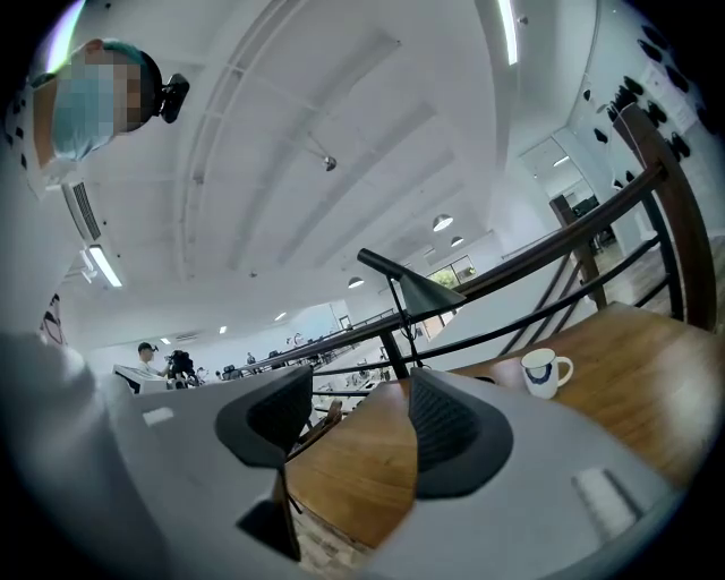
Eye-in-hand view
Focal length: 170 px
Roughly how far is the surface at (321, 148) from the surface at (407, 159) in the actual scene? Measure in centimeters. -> Best guess: 202.3 centimeters.
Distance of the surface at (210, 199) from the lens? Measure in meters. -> I'd estimate 2.254 meters.
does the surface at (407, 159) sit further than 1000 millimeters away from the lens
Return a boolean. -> true
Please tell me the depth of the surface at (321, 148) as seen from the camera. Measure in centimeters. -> The camera is 244.3 centimeters from the surface at (321, 148).
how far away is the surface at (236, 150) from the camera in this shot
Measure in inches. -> About 70.8 inches.
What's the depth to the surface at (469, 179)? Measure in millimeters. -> Looks like 4019 millimeters.
